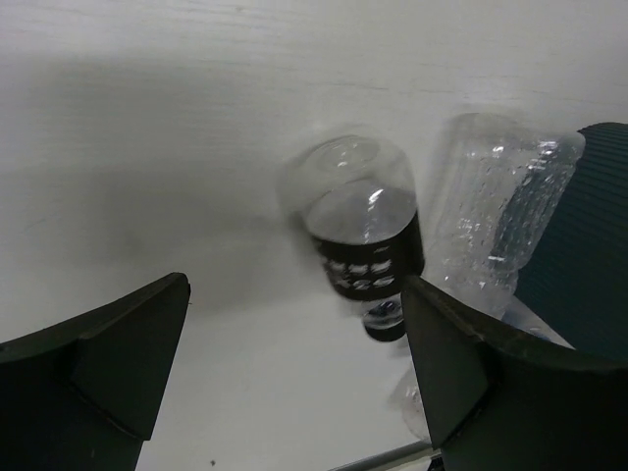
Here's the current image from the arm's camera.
Work out how far the black-labelled bottle seen at [363, 240] is from the unlabelled bottle seen at [496, 216].
17.4 centimeters
the depth at the black-labelled bottle seen at [363, 240]?
18.5 centimeters
Identify the one closer to the camera: the unlabelled bottle seen at [496, 216] or the surface at [181, 110].
The surface at [181, 110]
